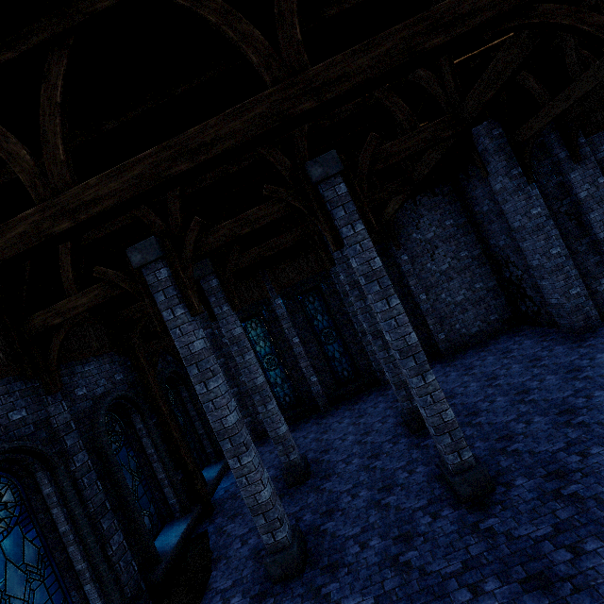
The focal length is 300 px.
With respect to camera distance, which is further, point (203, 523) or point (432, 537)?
point (203, 523)

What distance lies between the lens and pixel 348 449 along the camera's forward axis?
379 inches

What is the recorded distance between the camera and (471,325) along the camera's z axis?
13477mm

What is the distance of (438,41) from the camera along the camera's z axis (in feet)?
10.5

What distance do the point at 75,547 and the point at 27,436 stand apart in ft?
7.61

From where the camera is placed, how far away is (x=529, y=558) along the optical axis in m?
4.41

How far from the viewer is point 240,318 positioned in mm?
14078

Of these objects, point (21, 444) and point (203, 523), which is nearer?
point (21, 444)

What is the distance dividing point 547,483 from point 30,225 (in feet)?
28.8

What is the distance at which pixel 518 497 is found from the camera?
5406 mm

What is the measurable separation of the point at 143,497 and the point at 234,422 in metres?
4.82

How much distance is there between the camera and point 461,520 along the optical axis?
5.47m

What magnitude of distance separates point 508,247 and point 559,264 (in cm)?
216

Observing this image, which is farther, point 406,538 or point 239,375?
point 239,375

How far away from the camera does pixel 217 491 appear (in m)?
10.9

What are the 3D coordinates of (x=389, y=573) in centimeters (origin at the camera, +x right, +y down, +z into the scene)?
(148, 460, 512)

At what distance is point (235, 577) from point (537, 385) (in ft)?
29.6

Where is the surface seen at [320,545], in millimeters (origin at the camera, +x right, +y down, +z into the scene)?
(388, 5137, 6359)

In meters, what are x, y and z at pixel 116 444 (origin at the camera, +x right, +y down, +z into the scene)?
(-5.08, 3.89, 8.27)

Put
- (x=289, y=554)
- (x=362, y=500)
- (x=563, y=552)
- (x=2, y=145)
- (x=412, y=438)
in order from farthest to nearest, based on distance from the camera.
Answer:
(x=412, y=438) → (x=362, y=500) → (x=289, y=554) → (x=563, y=552) → (x=2, y=145)

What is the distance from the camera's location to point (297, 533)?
6.30 m

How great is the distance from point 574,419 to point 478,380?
3.57 m

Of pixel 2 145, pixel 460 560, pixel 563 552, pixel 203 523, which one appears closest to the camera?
pixel 2 145
